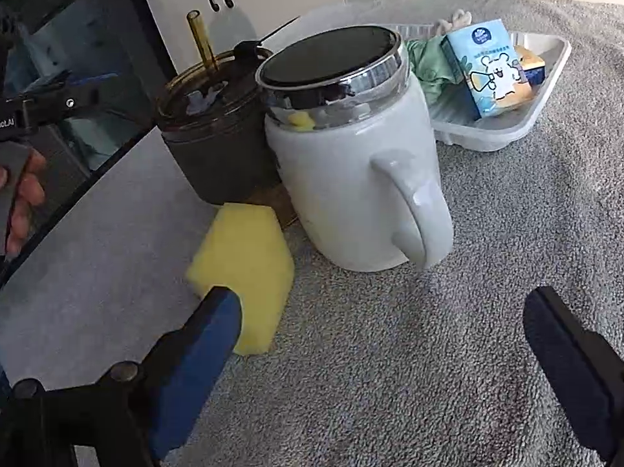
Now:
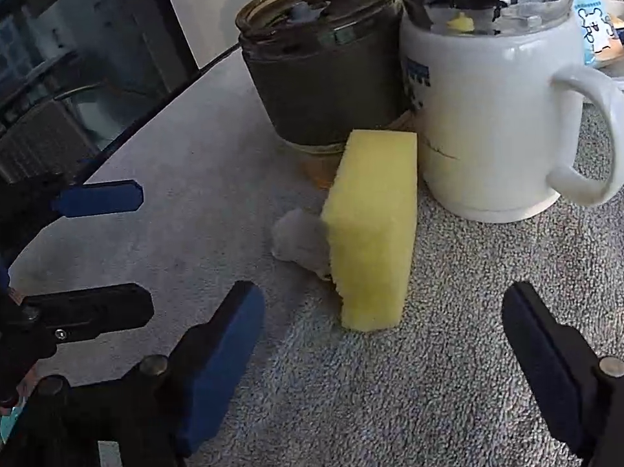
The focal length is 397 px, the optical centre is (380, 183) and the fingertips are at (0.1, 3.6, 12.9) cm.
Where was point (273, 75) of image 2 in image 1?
[181, 154]
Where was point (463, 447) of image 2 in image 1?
[296, 451]
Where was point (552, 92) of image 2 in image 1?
[372, 174]
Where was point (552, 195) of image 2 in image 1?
[400, 253]
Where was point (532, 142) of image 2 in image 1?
[366, 213]
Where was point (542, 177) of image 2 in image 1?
[388, 239]
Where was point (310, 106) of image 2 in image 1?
[211, 177]
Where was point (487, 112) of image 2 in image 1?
[322, 192]
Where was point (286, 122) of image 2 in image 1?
[199, 186]
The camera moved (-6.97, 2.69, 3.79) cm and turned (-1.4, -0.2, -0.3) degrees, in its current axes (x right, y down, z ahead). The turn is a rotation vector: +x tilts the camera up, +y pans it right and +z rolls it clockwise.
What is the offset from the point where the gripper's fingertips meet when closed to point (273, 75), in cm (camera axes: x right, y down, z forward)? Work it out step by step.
In image 1: (181, 154)
Lens distortion: too large to triangulate
Depth ≈ 18.0 cm
Right of the camera ≈ -5.1 cm
Down from the camera ≈ -5.2 cm
Offset = (right, down, depth) - fingertips = (-5.1, -5.2, 18.0) - (0.1, 3.6, 12.9) = (-5.2, -8.8, 5.1) cm
Between the fingers? no
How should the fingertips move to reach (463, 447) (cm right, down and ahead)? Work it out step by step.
In image 1: (296, 451)
Lens distortion: too large to triangulate
Depth ≈ 11.8 cm
Right of the camera ≈ 3.0 cm
Down from the camera ≈ 9.5 cm
Offset = (right, down, depth) - fingertips = (3.0, 9.5, 11.8) - (0.1, 3.6, 12.9) = (2.9, 5.9, -1.1) cm
Between the fingers? no
